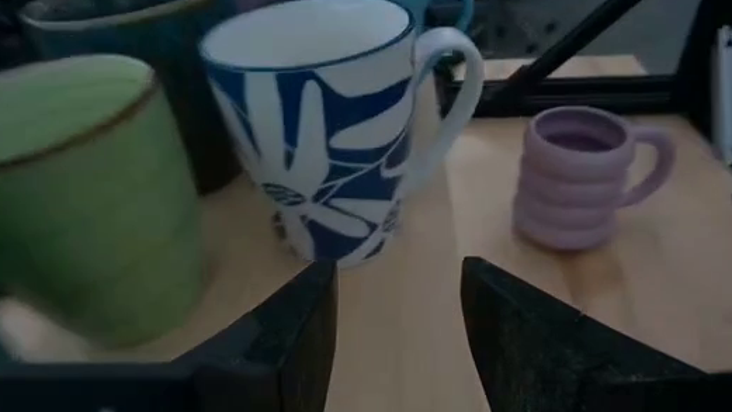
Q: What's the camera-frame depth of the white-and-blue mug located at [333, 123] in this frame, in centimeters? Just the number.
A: 16.8
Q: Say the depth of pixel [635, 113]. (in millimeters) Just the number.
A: 581
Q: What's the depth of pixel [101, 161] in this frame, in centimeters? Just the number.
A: 14.2
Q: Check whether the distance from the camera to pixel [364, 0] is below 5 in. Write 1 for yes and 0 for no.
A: 0
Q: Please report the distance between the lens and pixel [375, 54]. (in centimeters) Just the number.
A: 15.9
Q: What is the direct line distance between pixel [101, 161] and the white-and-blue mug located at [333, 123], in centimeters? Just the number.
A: 7.7
